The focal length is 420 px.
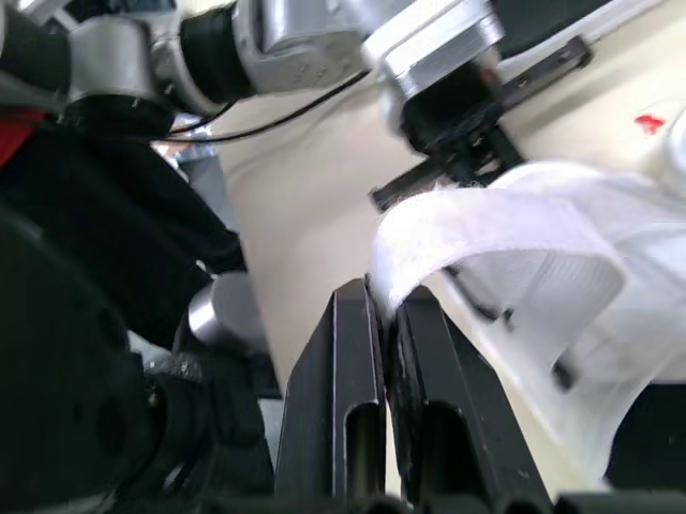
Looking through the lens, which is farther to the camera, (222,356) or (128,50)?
(222,356)

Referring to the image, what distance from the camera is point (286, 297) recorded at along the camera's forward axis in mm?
271

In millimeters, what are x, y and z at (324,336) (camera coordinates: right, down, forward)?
(-3, 13, 73)

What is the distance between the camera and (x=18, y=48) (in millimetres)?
232

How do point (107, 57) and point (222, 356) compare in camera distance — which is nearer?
point (107, 57)

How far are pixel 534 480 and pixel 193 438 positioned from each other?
11.97 inches

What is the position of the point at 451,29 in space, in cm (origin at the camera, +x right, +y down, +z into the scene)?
(3.7, -7.9, 14.0)

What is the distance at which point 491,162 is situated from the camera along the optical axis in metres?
0.207

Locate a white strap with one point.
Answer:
(481, 214)

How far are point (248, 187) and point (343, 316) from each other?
0.277 meters

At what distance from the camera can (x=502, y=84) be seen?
19.0cm

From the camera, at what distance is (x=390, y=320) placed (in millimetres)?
77

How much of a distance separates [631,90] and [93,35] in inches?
12.65

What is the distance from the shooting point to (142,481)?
0.275m

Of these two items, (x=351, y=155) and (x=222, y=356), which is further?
(x=222, y=356)

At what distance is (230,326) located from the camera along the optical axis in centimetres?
40.9

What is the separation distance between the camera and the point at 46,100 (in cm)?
25.0

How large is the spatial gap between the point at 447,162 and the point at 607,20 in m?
0.144
